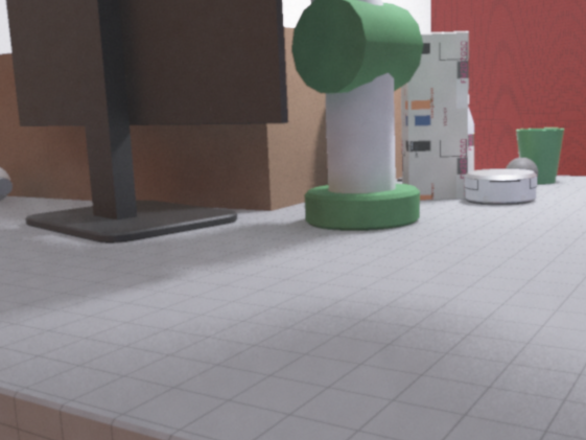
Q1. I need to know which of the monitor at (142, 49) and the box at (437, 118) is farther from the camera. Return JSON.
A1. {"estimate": "box"}

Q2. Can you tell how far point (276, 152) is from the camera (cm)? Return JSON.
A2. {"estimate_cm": 87}

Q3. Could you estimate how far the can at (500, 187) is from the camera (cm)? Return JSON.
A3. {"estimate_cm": 83}

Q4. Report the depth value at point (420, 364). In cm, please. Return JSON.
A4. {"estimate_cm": 35}

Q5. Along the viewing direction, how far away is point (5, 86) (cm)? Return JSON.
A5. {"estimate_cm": 111}

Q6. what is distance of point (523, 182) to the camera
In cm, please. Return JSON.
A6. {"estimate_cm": 83}

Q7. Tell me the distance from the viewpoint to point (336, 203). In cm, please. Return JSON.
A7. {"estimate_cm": 71}

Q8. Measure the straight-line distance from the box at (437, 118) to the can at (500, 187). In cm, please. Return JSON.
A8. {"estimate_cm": 12}

